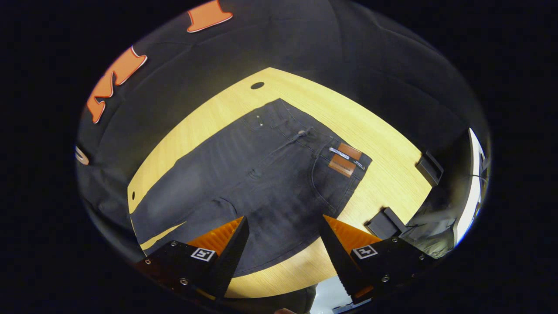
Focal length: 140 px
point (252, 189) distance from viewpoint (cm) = 25.8
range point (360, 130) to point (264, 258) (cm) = 35.6
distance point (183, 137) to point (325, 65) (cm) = 77.3
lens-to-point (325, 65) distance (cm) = 54.0
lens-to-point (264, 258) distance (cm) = 18.8
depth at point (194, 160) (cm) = 32.4
